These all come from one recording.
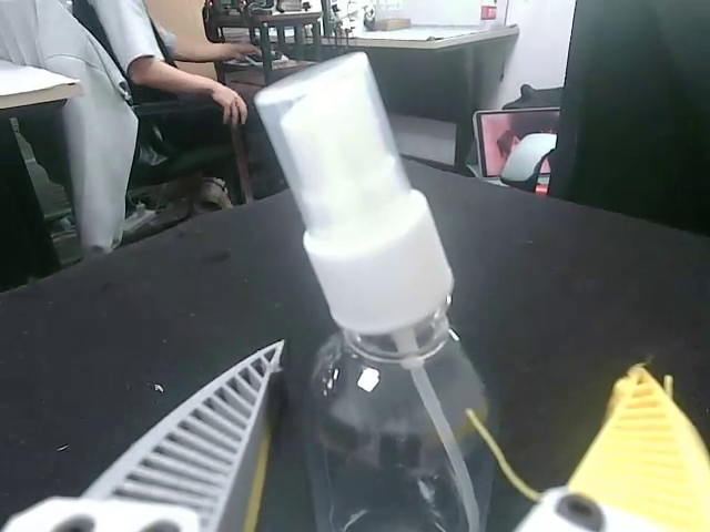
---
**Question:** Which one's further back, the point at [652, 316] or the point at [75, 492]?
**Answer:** the point at [652, 316]

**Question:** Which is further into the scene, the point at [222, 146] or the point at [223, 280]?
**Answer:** the point at [222, 146]

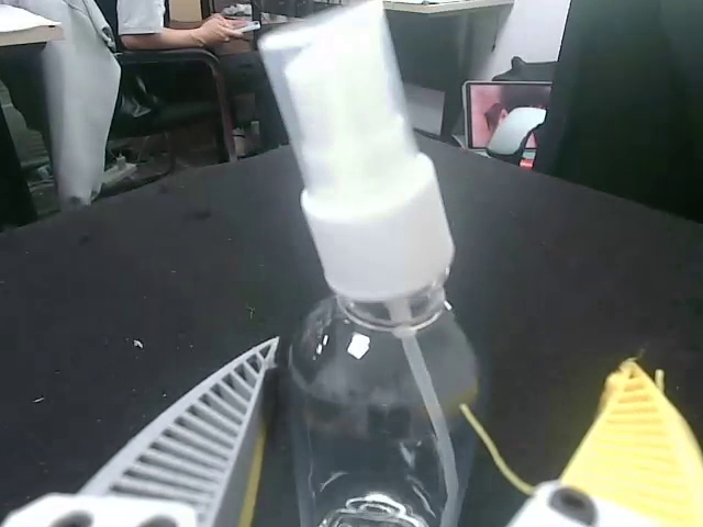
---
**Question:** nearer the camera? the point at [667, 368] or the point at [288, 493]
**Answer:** the point at [288, 493]

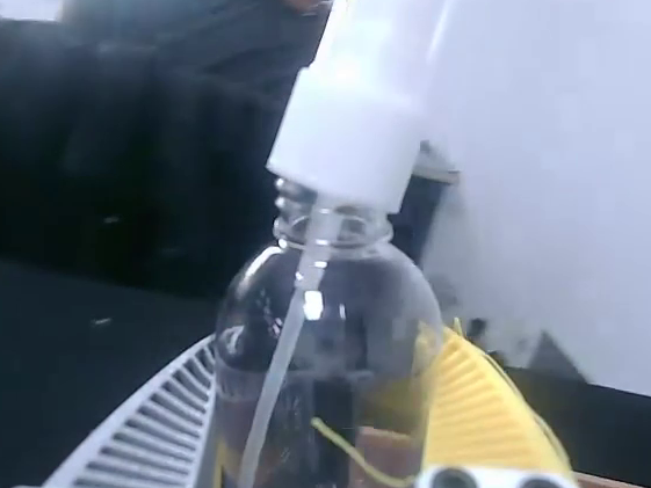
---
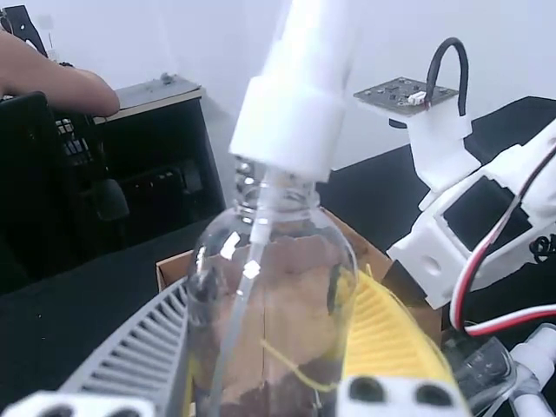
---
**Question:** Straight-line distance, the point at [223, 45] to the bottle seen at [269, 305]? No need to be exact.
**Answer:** approx. 151 cm

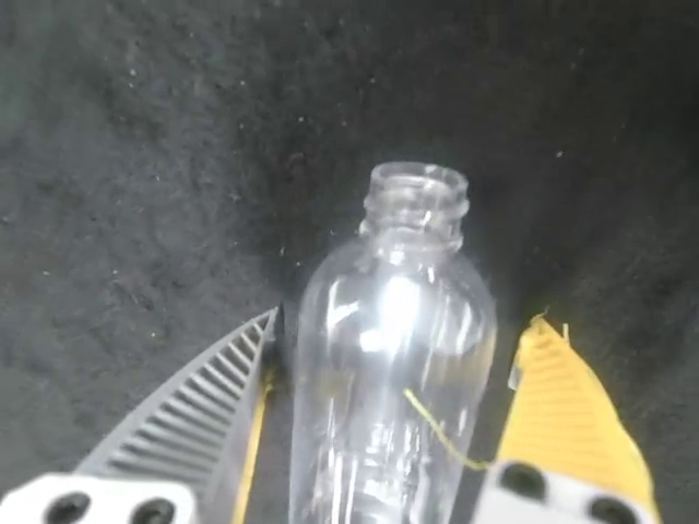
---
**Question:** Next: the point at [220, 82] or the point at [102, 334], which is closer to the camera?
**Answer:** the point at [220, 82]

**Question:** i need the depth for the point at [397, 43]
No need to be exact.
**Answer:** approx. 11 cm

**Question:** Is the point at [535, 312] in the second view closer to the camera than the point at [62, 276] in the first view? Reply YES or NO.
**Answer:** YES

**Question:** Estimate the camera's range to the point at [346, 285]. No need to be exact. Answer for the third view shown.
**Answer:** approx. 9 cm

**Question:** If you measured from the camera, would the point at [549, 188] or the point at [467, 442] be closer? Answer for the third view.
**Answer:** the point at [467, 442]

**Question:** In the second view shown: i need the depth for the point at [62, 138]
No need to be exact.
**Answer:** approx. 103 cm

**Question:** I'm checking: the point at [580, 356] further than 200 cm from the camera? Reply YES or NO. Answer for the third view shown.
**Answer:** NO

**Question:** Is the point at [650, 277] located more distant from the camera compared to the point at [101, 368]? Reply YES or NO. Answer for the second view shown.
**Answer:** YES

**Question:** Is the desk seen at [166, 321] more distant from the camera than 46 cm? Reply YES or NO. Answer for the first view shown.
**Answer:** NO

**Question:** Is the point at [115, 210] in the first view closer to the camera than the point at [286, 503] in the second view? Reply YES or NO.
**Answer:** NO

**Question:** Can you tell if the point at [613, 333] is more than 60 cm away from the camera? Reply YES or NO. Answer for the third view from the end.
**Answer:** YES

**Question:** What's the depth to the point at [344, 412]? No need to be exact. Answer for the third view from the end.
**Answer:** approx. 9 cm

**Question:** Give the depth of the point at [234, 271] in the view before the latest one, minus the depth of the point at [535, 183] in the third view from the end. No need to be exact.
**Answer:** -129 cm

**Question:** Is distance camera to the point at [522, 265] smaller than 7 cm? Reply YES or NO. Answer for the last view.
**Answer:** NO

